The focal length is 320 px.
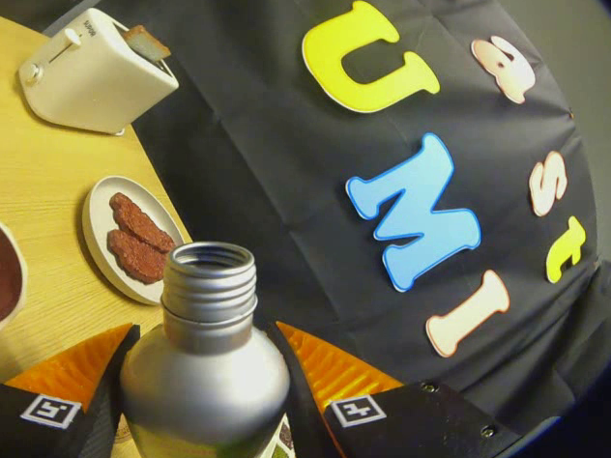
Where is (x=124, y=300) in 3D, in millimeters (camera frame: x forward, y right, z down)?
(316, -203, 102)

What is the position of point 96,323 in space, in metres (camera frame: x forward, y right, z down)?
(0.260, -0.204, 0.119)

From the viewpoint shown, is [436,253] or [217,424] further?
[436,253]

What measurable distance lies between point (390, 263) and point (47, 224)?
2.259ft

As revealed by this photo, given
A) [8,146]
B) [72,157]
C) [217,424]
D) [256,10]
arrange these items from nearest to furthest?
[217,424], [8,146], [72,157], [256,10]

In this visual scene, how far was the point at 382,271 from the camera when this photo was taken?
0.744m

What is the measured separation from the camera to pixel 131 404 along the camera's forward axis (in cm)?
8.5

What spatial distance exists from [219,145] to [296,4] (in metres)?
0.492

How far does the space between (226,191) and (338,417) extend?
2.183 ft

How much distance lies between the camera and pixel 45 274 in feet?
0.762

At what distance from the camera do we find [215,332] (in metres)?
0.090

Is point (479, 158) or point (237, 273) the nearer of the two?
point (237, 273)

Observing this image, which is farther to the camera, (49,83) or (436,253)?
(436,253)

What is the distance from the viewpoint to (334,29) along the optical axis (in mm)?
649

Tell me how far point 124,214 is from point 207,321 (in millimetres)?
354

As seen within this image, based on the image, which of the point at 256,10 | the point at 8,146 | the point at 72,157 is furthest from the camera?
the point at 256,10

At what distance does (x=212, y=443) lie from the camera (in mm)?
85

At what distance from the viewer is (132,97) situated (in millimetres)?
398

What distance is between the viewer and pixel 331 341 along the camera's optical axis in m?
0.764

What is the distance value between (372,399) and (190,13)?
0.937 m

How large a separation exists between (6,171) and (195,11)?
713 mm

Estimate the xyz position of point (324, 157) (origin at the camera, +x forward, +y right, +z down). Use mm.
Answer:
(696, 48, -181)

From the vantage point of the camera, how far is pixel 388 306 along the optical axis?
758 millimetres
